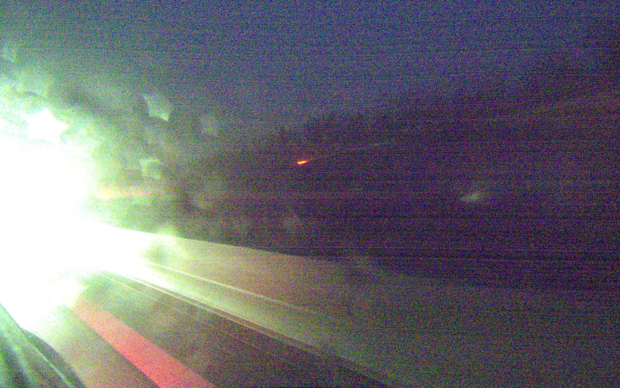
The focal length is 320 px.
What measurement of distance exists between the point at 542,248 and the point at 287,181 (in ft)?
11.9

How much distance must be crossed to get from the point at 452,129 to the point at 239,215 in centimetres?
3011

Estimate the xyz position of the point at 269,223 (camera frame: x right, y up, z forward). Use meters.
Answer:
(-0.58, -0.49, 5.20)

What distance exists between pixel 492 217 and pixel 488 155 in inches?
978

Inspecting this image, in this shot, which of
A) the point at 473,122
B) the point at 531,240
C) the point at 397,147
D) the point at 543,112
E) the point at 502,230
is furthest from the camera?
the point at 397,147

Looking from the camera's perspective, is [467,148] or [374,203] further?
[467,148]

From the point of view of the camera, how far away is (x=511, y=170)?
22324 millimetres

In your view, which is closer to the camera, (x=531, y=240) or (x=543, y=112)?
(x=531, y=240)

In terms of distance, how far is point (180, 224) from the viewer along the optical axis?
646cm

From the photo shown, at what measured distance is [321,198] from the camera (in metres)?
5.36

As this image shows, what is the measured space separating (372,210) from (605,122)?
27.8 metres

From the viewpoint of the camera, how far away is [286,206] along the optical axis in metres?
5.52

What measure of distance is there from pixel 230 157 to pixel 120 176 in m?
36.1

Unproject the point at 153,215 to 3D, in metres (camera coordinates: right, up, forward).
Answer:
(-3.84, -0.55, 8.14)

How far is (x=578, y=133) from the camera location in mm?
24205

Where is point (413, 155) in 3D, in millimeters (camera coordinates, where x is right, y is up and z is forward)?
(10488, 3501, 31306)

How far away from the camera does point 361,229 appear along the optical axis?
4.03 metres

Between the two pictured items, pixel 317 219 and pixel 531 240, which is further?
pixel 317 219

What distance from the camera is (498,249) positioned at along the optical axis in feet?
9.17

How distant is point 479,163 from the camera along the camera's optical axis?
24.8 meters

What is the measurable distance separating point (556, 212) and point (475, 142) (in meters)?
27.1

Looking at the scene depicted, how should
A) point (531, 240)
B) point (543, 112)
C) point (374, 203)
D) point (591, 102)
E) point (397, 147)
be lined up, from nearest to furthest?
point (531, 240) < point (374, 203) < point (591, 102) < point (543, 112) < point (397, 147)

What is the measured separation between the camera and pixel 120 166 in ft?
128
